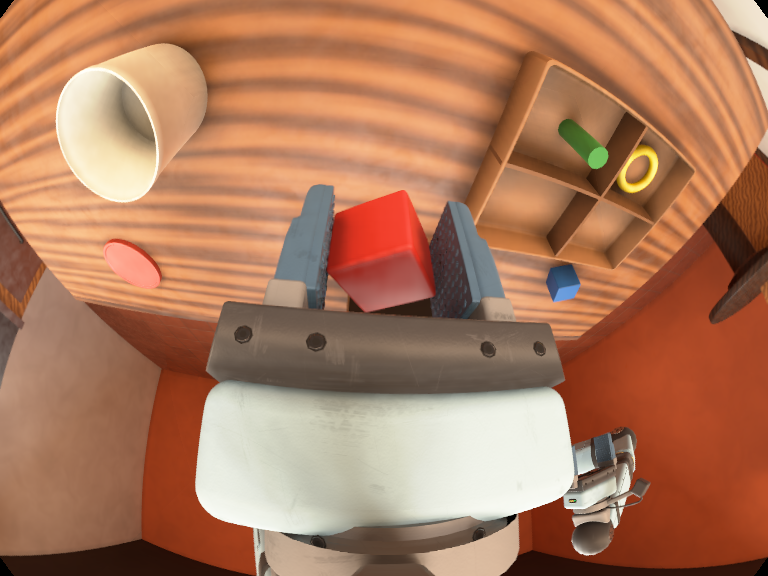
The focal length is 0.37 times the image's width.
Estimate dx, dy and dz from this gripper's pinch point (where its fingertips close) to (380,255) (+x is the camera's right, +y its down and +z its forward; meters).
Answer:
(-0.002, 0.018, -0.029)

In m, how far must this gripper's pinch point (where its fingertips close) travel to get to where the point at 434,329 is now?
0.072

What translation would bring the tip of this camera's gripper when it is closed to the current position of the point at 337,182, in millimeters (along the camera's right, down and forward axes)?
(-47, -75, 136)

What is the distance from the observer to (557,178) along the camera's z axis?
214mm

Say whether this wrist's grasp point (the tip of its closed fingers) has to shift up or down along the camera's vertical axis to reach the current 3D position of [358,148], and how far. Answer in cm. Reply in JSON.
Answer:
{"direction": "up", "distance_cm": 9.7}

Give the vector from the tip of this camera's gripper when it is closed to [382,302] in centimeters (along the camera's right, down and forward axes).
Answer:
(-0.1, 3.6, -0.5)

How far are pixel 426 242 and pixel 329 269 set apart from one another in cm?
5.0

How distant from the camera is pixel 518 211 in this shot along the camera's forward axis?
0.287 meters

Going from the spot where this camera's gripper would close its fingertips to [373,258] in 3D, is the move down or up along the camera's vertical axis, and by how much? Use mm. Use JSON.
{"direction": "down", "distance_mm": 19}

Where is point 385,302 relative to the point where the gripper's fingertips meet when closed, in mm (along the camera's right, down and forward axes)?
(0, 36, -5)

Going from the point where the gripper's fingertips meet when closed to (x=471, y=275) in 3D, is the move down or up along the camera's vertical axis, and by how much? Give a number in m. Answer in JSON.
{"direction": "down", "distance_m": 0.025}

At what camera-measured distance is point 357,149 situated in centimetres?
23.5

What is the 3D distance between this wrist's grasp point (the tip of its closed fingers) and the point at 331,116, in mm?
147

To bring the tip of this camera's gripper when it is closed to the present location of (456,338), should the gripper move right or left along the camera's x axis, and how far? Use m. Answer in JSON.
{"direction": "right", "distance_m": 0.018}

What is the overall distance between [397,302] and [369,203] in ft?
0.146

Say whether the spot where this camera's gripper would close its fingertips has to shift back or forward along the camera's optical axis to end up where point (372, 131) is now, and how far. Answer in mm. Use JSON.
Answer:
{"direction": "forward", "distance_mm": 92}

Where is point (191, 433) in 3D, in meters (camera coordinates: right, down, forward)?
(-3.084, 2.331, 3.371)

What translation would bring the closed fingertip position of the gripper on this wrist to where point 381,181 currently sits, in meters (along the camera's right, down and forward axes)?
(-0.003, -0.075, 0.137)

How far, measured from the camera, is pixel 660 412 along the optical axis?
5.885ft

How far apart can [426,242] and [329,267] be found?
0.163 ft
